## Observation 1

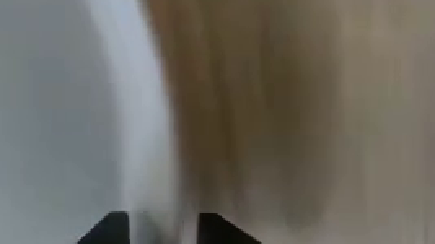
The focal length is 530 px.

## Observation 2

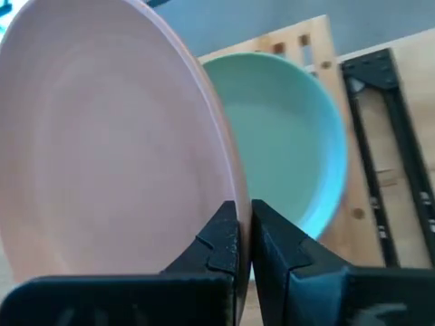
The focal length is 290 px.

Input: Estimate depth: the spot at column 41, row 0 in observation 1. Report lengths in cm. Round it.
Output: That's 10cm.
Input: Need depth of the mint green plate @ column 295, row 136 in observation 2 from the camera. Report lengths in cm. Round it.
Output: Estimated at 25cm.
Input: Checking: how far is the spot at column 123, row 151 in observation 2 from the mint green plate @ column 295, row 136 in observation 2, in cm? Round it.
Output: I'd say 15cm.
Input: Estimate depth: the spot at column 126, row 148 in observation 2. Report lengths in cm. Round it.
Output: Roughly 15cm from the viewpoint.
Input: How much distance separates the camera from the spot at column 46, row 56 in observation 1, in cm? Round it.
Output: Looks like 10cm.
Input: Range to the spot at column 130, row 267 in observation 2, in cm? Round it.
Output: Around 15cm.
